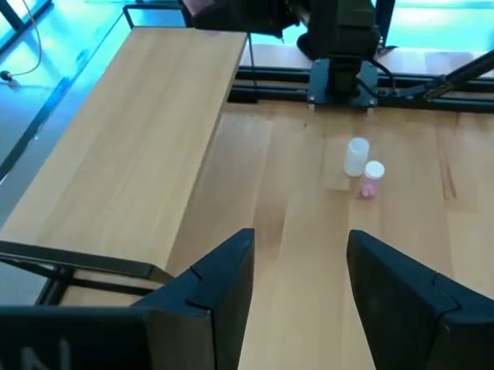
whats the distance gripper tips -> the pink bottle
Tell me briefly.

Estimated at 37.6 cm.

